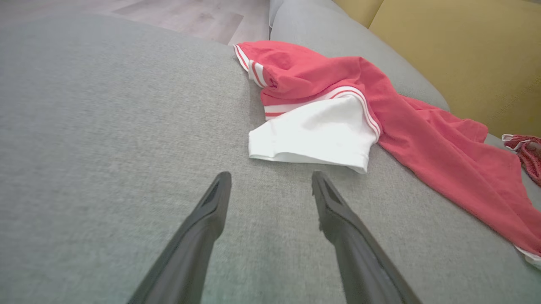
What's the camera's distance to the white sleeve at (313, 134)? approximately 17.4 cm
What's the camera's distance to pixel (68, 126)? approximately 14.3 cm
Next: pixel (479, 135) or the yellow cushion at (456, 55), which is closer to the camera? pixel (479, 135)
